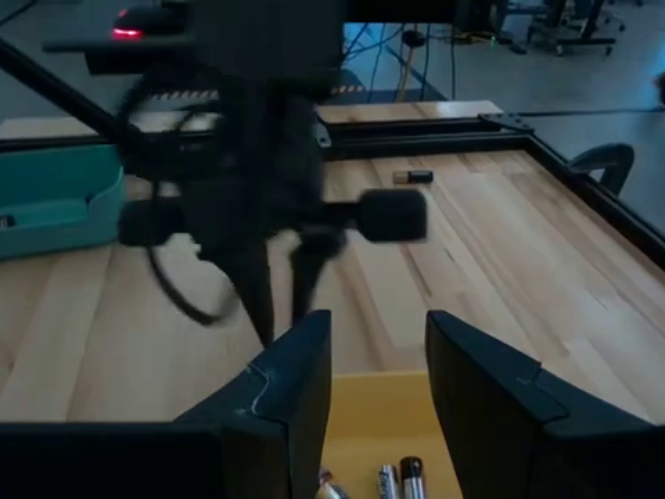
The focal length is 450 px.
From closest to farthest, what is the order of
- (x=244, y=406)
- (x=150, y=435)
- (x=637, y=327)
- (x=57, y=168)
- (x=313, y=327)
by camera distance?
(x=150, y=435)
(x=244, y=406)
(x=313, y=327)
(x=637, y=327)
(x=57, y=168)

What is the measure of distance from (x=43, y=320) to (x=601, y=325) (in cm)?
46.0

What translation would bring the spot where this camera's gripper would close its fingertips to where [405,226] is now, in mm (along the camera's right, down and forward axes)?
(29, -32, 134)

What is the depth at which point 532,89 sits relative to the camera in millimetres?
3361

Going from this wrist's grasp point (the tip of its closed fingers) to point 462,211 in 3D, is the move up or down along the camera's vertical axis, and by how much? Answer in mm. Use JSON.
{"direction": "up", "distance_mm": 62}

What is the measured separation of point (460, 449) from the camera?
0.272 feet

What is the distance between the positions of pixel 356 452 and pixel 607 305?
269 millimetres

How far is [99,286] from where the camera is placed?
38.8 cm

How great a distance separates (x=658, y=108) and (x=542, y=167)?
3407 millimetres

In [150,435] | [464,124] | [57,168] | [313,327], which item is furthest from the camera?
[464,124]

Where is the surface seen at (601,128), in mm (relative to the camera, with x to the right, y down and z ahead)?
(1730, -778, 2870)

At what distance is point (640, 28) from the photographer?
4.880 meters

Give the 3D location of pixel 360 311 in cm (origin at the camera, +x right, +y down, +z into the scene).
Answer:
(2.4, 5.2, 37.9)

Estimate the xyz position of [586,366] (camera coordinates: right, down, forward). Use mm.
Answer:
(196, 90, 344)

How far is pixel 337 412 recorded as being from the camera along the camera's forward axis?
0.272 m

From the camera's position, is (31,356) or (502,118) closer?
(31,356)

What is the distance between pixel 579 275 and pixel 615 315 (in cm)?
5.3

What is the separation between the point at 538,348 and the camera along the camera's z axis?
1.169 ft

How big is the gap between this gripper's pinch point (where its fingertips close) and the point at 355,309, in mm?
273

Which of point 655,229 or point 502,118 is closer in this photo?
point 655,229

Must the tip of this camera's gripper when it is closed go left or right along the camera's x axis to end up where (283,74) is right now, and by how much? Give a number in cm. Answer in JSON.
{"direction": "left", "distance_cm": 3.2}

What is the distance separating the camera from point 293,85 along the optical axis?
0.648 ft

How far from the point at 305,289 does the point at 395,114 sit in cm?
48.0

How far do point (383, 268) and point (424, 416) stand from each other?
0.169 meters

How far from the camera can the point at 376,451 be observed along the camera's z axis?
0.280 metres

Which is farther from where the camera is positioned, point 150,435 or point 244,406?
point 244,406

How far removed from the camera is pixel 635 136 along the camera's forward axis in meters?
2.789
